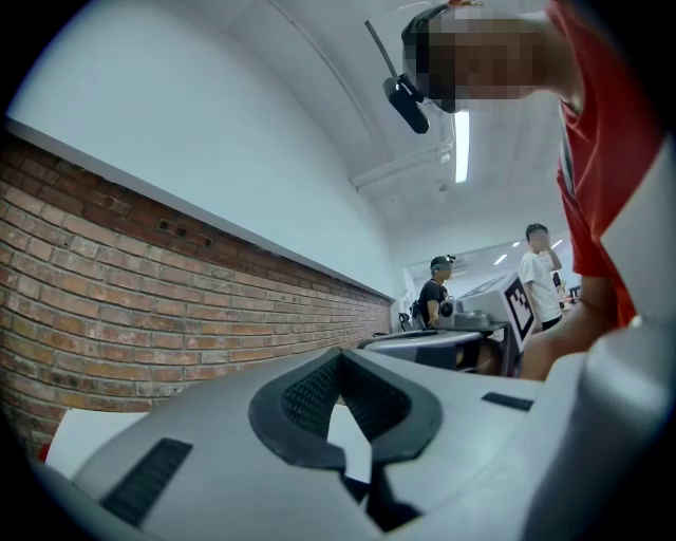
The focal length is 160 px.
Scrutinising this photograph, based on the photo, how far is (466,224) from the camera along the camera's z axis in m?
2.675

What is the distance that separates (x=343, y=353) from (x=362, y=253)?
5.879ft

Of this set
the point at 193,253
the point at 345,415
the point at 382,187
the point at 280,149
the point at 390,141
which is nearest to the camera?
the point at 345,415

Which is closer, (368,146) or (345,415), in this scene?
(345,415)

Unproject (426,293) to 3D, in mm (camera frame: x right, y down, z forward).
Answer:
(872, 221, 1455)

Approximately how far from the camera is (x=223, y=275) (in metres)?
0.619

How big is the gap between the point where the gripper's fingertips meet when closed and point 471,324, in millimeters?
131

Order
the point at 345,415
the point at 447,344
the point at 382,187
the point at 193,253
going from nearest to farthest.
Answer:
the point at 447,344 → the point at 345,415 → the point at 193,253 → the point at 382,187

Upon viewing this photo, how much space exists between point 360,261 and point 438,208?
2654 mm

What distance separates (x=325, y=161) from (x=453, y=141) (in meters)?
1.629

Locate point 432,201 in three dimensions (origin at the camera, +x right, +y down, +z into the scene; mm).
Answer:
(2013, -1485, 2956)

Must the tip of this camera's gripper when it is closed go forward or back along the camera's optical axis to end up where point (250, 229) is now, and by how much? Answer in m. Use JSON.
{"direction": "forward", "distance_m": 0.536}

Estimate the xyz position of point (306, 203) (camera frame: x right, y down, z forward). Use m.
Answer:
(-0.217, -0.473, 1.057)

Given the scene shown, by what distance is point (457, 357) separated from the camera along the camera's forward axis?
0.359 feet

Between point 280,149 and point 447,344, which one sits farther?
point 280,149

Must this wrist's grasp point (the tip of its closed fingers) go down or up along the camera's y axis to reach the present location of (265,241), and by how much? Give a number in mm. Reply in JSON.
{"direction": "up", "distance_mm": 198}

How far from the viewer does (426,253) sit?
301.8 cm

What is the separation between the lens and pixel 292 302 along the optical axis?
37.64 inches

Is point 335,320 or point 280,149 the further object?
point 335,320

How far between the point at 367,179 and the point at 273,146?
153.5cm

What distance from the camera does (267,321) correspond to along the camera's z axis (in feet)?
2.544

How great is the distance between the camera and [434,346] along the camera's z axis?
0.357 ft

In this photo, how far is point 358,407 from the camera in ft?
0.261

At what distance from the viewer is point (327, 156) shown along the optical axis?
5.089 feet

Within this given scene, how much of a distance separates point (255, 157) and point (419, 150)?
74.55 inches

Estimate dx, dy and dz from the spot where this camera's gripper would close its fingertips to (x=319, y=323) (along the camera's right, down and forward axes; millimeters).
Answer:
(-145, 342, 1041)

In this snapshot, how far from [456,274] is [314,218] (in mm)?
4087
